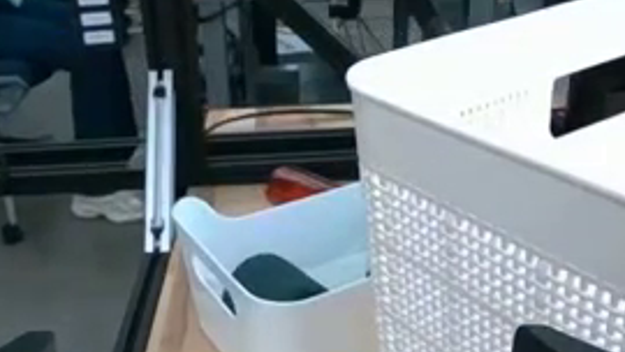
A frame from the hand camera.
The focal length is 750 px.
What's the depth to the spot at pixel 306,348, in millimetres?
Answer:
384 mm
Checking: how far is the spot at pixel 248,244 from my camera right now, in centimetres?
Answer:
47 cm
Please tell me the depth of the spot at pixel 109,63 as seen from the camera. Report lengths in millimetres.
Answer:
1801 mm
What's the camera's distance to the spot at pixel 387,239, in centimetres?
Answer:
22 cm
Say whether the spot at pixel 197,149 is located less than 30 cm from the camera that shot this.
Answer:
no
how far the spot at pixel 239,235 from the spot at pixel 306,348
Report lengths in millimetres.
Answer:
104 mm
